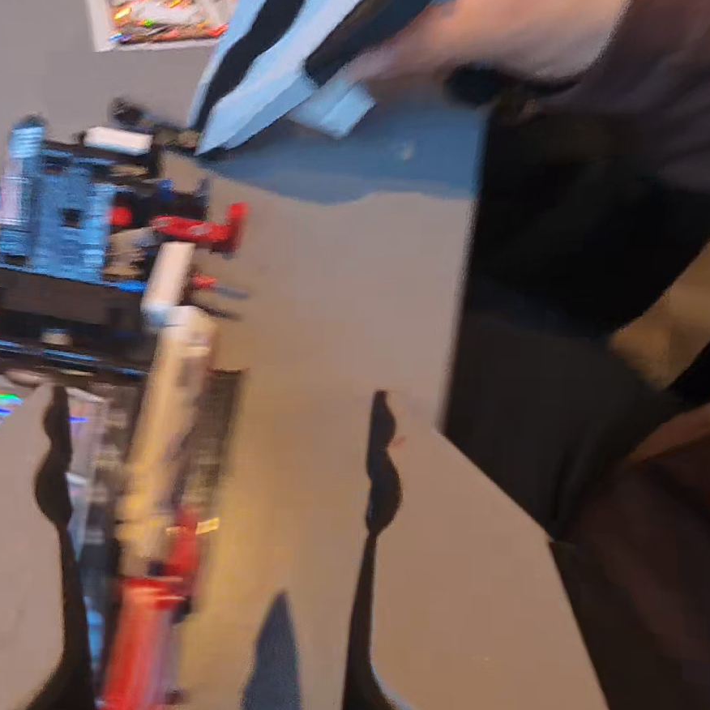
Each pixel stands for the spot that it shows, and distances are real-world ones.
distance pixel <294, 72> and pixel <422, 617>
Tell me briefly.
Best guess: 25.8 cm.

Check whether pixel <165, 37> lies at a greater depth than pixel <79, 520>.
Yes.

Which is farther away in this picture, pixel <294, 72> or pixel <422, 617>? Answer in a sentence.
It's pixel <294, 72>.

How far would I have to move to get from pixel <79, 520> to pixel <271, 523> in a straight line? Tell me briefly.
roughly 9.7 cm

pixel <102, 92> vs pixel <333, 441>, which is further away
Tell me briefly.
Farther: pixel <102, 92>

